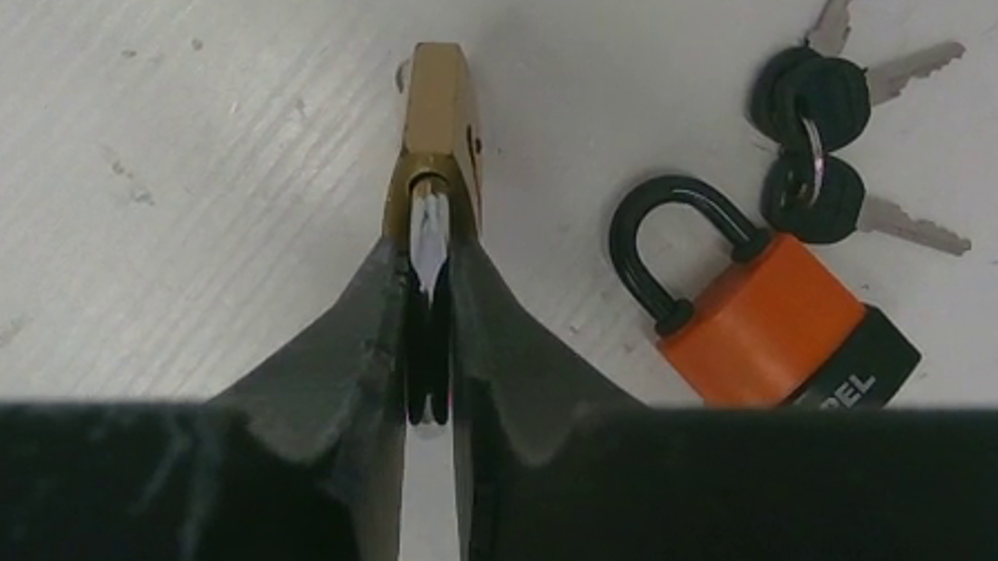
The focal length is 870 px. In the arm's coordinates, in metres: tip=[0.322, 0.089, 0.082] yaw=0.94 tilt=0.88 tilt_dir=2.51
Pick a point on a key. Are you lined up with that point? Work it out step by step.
Key: at (845, 208)
Going straight down, the gripper lands at: (431, 225)
Gap right in the image ≈ 0.099 m
Gap up in the image ≈ 0.005 m
Image right, in the arm's axes = (cos(yaw), sin(yaw)) = (cos(0.94), sin(0.94)) = (0.590, 0.808)
Image up, in the arm's axes = (-sin(yaw), cos(yaw)) = (-0.808, 0.590)
Move = gap right * image right + gap up * image up = 0.099 * (0.590, 0.808) + 0.005 * (-0.808, 0.590) = (0.054, 0.083) m
Target = tip + move = (0.322, 0.089) + (0.054, 0.083) = (0.376, 0.172) m
Distance to move = sqrt(0.054^2 + 0.083^2) = 0.099 m
Lined up (within 0.02 m)? 0.099 >= 0.02, so no
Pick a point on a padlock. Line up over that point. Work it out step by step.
Padlock: at (775, 336)
Going straight down, the gripper lands at: (431, 225)
Gap right in the image ≈ 0.077 m
Gap up in the image ≈ -0.023 m
Image right, in the arm's axes = (cos(yaw), sin(yaw)) = (cos(0.94), sin(0.94)) = (0.590, 0.808)
Image up, in the arm's axes = (-sin(yaw), cos(yaw)) = (-0.808, 0.590)
Move = gap right * image right + gap up * image up = 0.077 * (0.590, 0.808) + (-0.023) * (-0.808, 0.590) = (0.064, 0.049) m
Target = tip + move = (0.322, 0.089) + (0.064, 0.049) = (0.386, 0.138) m
Distance to move = sqrt(0.064^2 + 0.049^2) = 0.081 m
Lined up before moving (within 0.02 m)? 0.081 >= 0.02, so no
